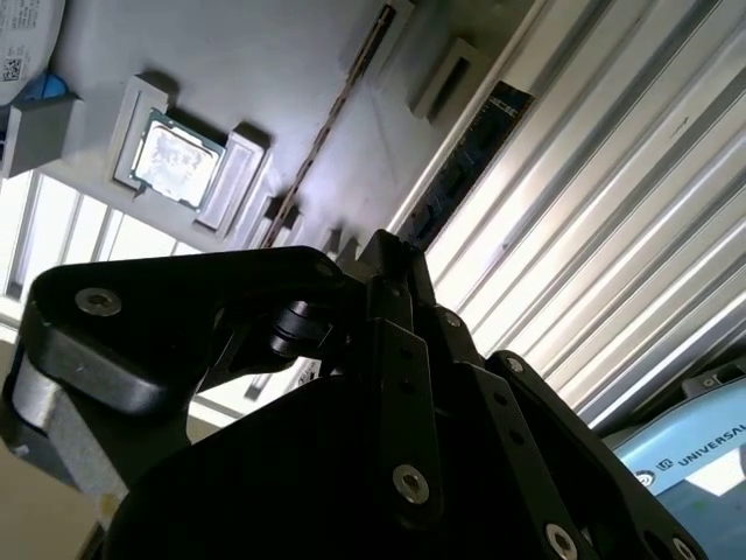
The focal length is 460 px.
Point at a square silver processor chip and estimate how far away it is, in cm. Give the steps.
Pixel: (177, 160)
Endpoints: (139, 143), (213, 176)
Size in pixels = sqrt((213 - 139)^2 + (176 - 143)^2) = 81 px
Real size ≈ 3.6 cm
Distance from the camera = focal length * real size / size in pixels = 460 * 3.6 / 81 = 20.4 cm
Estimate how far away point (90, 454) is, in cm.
6.5
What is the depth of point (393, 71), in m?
0.210
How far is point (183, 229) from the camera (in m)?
0.248
